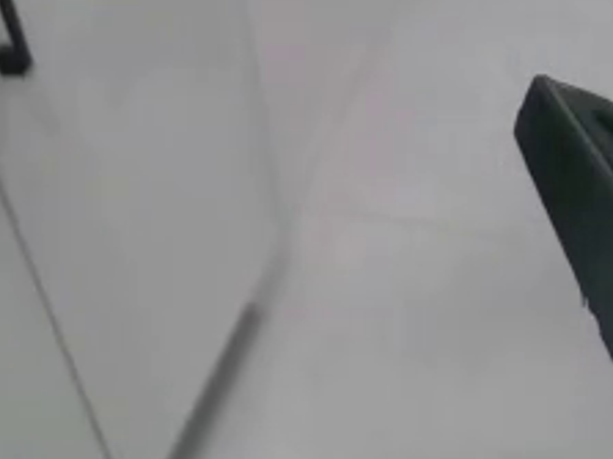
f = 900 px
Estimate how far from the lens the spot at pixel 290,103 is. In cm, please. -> Approx. 155.7 cm
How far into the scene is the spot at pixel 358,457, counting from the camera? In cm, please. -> Approx. 103.9 cm
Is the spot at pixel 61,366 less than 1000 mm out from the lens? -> Yes
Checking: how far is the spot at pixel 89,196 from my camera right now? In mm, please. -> Approx. 691 mm
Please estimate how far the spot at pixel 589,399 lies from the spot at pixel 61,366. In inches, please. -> Approx. 25.1 in
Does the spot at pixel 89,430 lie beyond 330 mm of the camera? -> Yes
